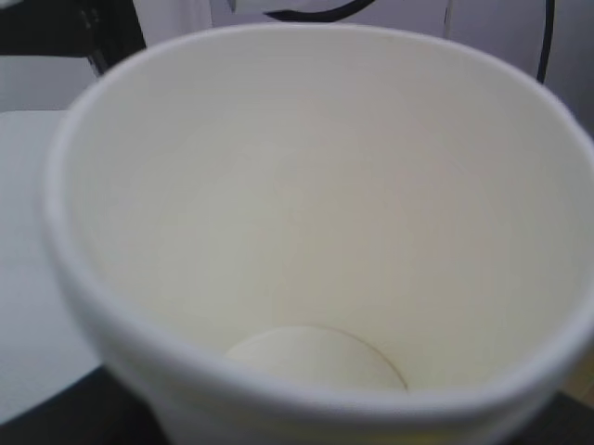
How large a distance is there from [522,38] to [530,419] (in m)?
0.807

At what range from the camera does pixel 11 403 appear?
240 millimetres

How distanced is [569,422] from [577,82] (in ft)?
2.685

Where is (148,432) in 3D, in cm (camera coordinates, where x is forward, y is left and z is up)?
(7.3, 2.4, -3.6)

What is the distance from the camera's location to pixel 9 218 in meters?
0.392

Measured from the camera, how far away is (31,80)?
2.053ft

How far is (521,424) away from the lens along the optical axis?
0.064 meters

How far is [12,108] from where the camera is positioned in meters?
0.629

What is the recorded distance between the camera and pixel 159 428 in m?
0.077

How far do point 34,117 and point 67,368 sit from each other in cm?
45.1

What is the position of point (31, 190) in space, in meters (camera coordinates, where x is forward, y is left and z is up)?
(0.434, 0.250, 0.016)

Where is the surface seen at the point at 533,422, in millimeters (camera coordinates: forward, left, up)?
(65, -33, -30)

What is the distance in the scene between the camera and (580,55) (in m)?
0.712

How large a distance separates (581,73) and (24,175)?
2.589 feet

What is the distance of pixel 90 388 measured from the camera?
0.251 feet

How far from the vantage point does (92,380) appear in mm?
79
